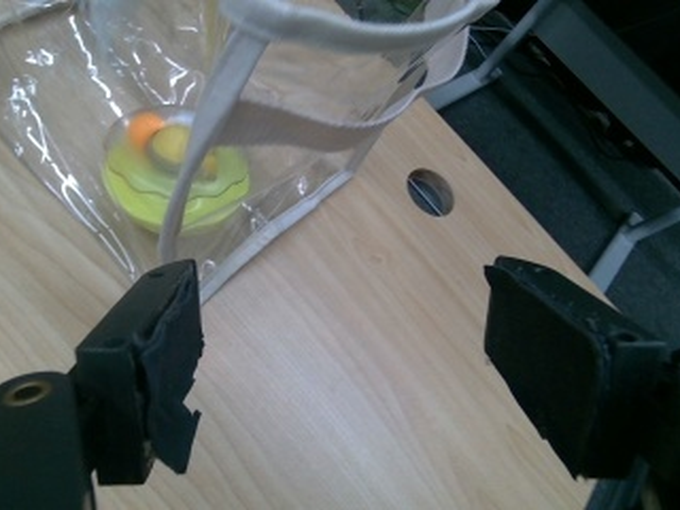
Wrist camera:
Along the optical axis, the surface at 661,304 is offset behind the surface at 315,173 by 1262 millimeters.
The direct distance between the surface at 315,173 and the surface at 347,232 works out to 55 millimeters.
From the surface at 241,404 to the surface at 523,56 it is 2075 millimeters.
